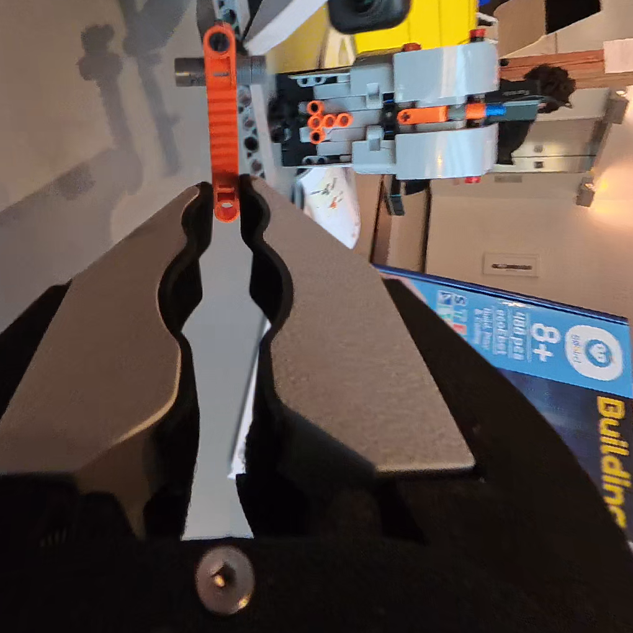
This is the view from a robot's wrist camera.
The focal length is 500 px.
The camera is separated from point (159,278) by 0.092 m.
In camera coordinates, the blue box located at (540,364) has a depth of 0.446 m.
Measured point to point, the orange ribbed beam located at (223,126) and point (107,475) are 0.100 m apart.
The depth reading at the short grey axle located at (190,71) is 0.125 m.
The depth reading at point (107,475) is 0.066 m.
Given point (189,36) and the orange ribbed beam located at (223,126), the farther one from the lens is point (189,36).
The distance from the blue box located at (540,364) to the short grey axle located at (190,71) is 0.393 m.
